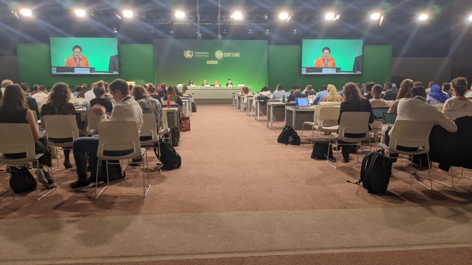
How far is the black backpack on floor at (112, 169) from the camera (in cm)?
449.2
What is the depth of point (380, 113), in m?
6.199
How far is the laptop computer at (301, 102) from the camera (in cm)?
794.1
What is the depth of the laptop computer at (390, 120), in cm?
493.0
